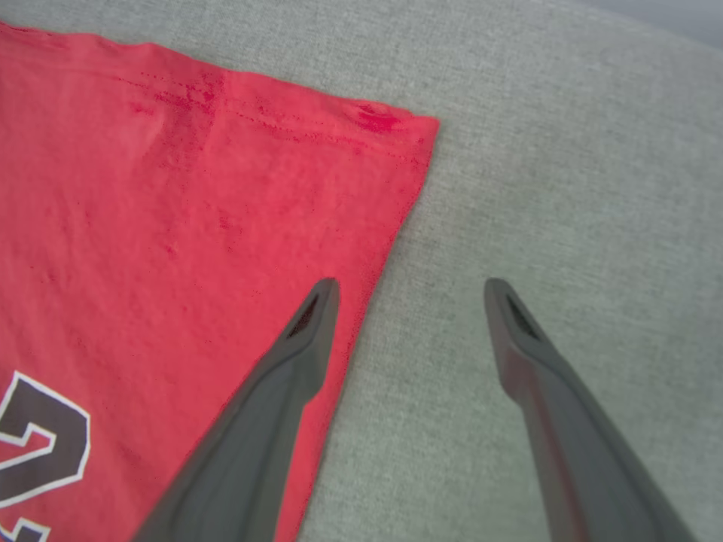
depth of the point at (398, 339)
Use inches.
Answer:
5.4 inches.
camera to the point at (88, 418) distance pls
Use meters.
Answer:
0.157 meters.
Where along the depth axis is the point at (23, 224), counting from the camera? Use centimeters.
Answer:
16.1 centimeters.
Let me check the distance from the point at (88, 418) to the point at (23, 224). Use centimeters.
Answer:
8.4 centimeters.
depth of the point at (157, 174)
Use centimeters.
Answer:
15.2 centimeters.
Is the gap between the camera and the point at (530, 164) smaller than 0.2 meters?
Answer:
Yep.
